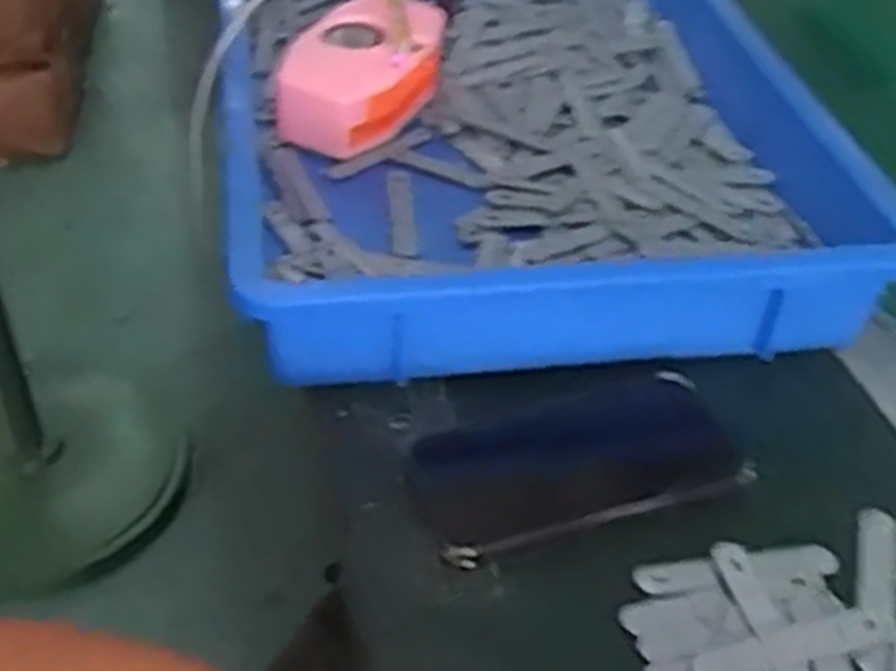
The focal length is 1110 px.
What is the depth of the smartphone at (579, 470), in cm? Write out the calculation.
Edge pixels: (415, 511), (718, 424)
Actual span across the line of sight ~ 16.2 cm
Span in the image = sqrt((718 - 415)**2 + (511 - 424)**2) = 315 px
Depth = focal length * actual span / span in the image = 1110 * 16.2 / 315 = 57.1 cm
